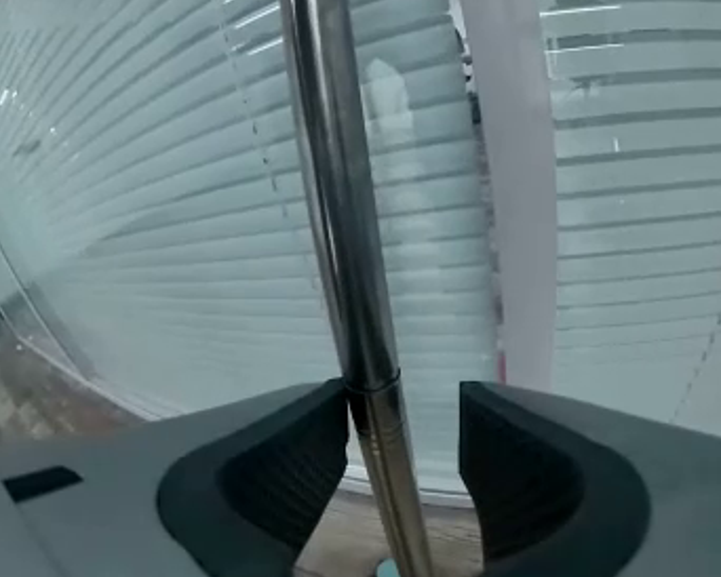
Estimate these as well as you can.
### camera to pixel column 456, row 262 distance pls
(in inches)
Pixel column 456, row 262 sits about 7.3 inches away.

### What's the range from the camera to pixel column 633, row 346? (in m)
0.183 meters.

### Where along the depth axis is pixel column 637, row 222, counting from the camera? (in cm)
Roughly 13.7 centimeters.

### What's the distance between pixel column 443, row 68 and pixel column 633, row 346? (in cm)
Just about 22.3 centimeters.

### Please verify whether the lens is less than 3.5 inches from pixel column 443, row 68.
No

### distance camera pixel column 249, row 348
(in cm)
It's roughly 31.4 centimeters from the lens.

